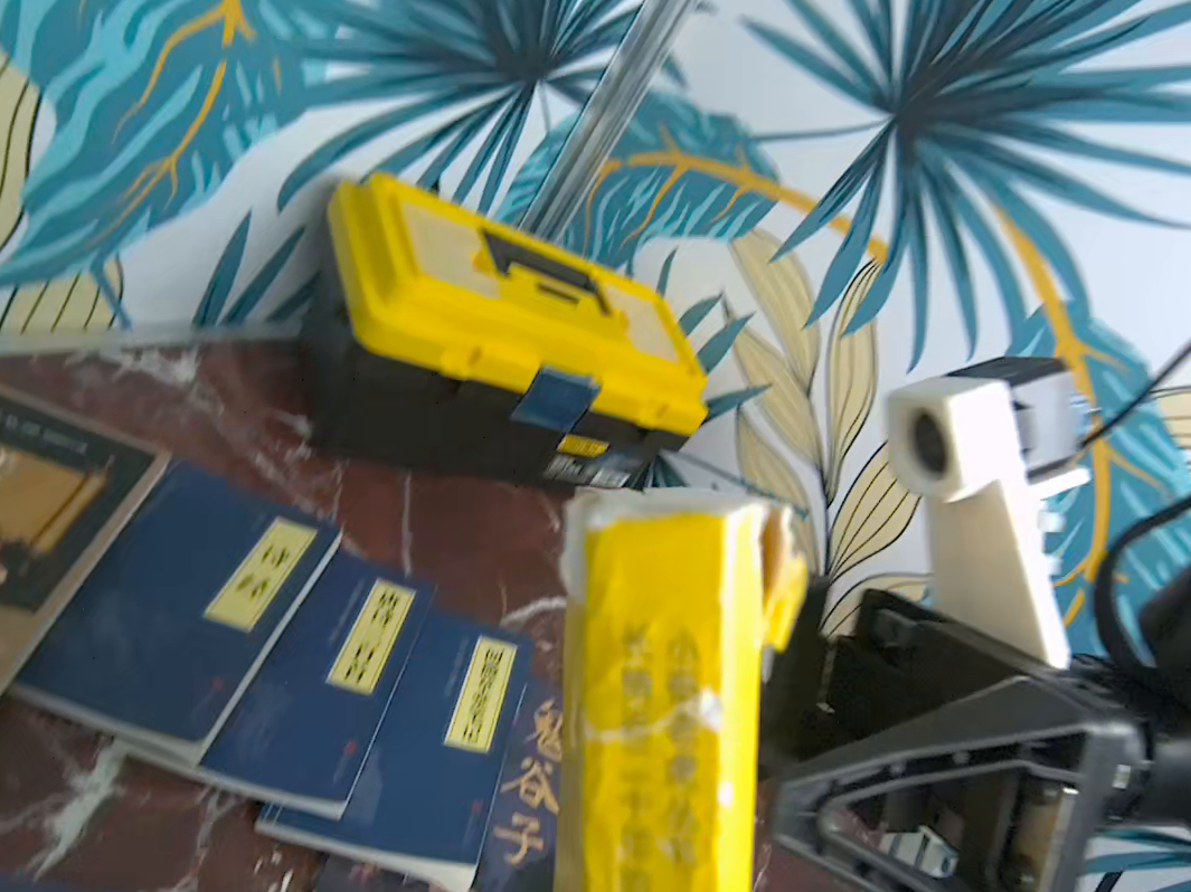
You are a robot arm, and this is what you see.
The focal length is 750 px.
The distance between the lens and the dark blue portrait book at pixel 421,800 is 47 cm.
End to end, the navy book at pixel 159,642 spans about 18 cm.
To fit around the navy book at pixel 159,642, the fingers should spread 12 cm.
In terms of distance to the camera, between the navy book at pixel 159,642 and the yellow-and-black toolbox the larger belongs to the yellow-and-black toolbox.
